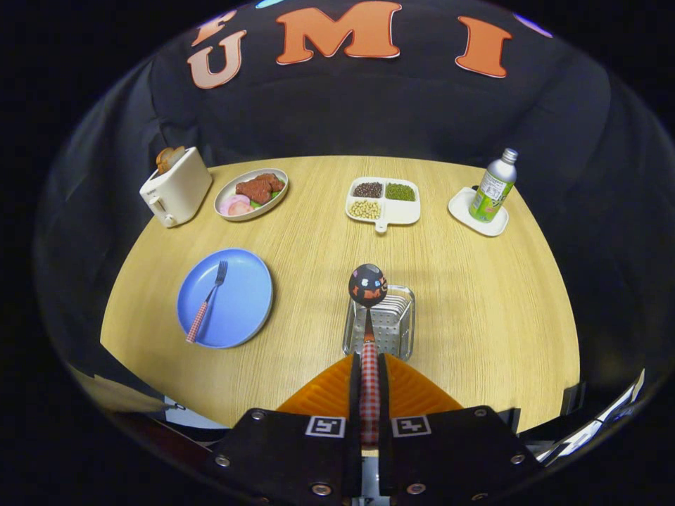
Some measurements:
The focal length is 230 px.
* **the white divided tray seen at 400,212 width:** 15.6 centimetres
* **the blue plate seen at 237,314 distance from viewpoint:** 33.0 centimetres
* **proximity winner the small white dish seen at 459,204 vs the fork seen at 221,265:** The fork
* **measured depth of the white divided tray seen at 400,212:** 45.4 centimetres
